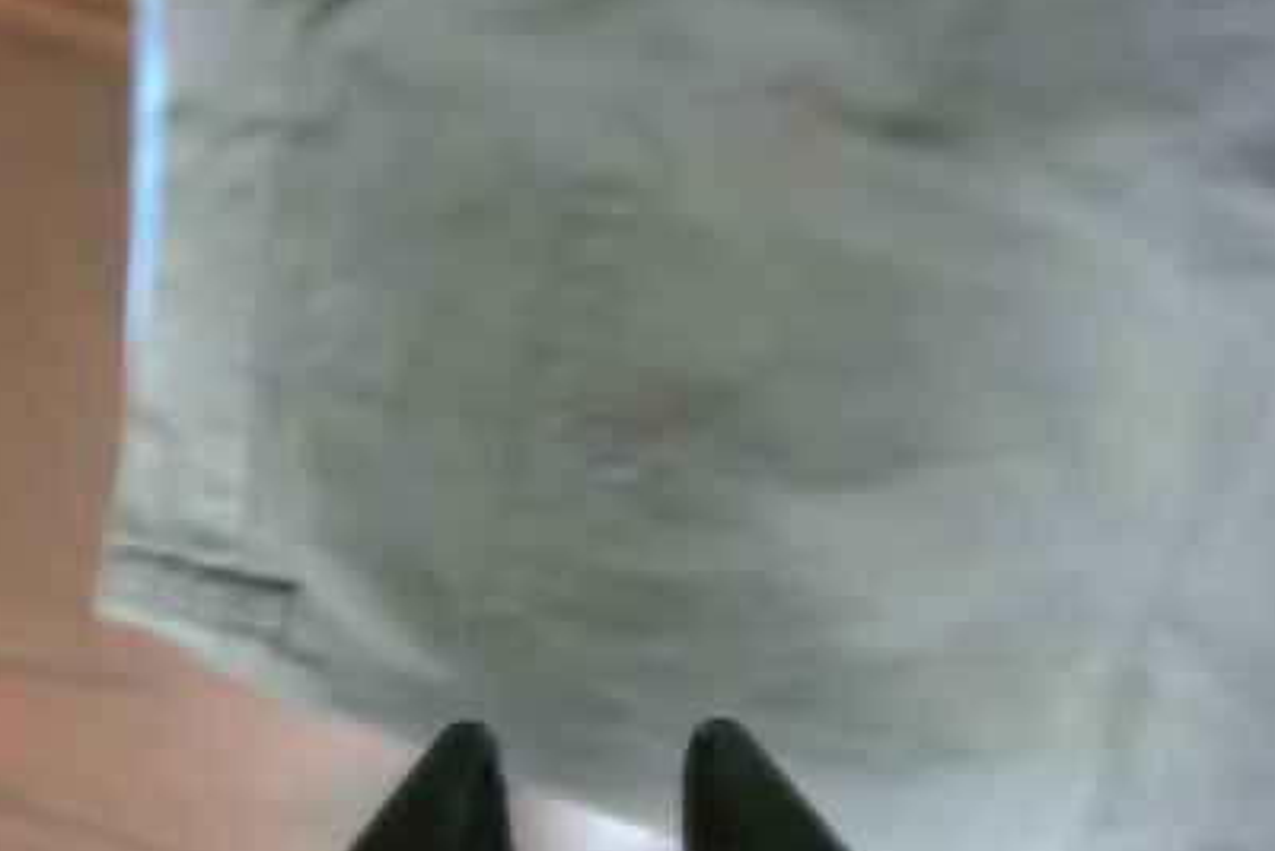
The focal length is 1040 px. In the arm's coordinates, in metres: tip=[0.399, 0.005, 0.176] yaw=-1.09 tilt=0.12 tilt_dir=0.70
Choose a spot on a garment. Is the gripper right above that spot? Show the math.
Garment: at (874, 291)
Where the gripper would land: (611, 299)
Error right in the image ≈ 0.068 m
Error up in the image ≈ 0.004 m
Image right, in the arm's axes = (cos(yaw), sin(yaw)) = (cos(-1.09), sin(-1.09)) = (0.462, -0.887)
Image up, in the arm's axes = (-sin(yaw), cos(yaw)) = (0.887, 0.462)
Move = error right × image right + error up × image up = 0.068 × (0.462, -0.887) + 0.004 × (0.887, 0.462) = (0.035, -0.058) m
Goal = tip + move = (0.399, 0.005) + (0.035, -0.058) = (0.434, -0.053) m
Distance to move = √(0.035² + (-0.058)²) = 0.068 m
Lined up (within 0.02 m)? 0.068 ≥ 0.02, so no
